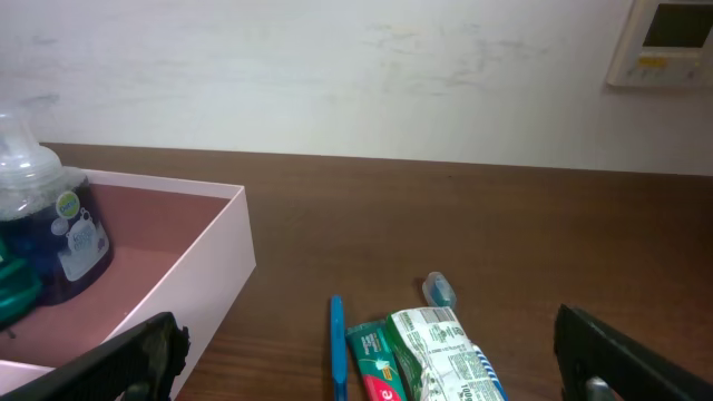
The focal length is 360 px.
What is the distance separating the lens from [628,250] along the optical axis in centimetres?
41.2

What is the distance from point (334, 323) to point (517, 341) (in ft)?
0.499

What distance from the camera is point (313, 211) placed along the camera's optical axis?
472 mm

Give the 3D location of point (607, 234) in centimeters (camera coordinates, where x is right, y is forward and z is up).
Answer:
(31.1, 43.8, -4.3)

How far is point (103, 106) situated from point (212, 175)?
0.255 meters

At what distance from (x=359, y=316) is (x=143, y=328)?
25.5cm

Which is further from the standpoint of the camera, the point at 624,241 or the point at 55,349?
the point at 624,241

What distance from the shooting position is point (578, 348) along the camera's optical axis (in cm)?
8.3

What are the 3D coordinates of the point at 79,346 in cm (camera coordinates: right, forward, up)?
(-21.6, 28.3, -11.7)

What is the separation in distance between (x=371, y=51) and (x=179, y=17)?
0.953 feet

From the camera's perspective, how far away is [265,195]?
50.6 centimetres

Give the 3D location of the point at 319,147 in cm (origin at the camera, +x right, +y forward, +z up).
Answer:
(-5.9, 62.2, 8.9)

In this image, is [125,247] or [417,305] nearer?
[417,305]

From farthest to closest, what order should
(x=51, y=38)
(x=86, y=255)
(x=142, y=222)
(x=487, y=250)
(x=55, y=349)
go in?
1. (x=51, y=38)
2. (x=487, y=250)
3. (x=142, y=222)
4. (x=86, y=255)
5. (x=55, y=349)

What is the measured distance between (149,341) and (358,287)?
0.914 ft

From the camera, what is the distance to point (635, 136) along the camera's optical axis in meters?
0.567

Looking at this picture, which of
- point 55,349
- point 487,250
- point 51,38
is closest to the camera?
point 55,349

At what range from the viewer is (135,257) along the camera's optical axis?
0.377m

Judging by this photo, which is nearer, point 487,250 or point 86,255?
point 86,255

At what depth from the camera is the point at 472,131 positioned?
0.587 metres

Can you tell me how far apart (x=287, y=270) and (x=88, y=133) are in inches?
20.92

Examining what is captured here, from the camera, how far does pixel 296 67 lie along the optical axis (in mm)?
558

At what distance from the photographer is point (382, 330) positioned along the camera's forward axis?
288 millimetres
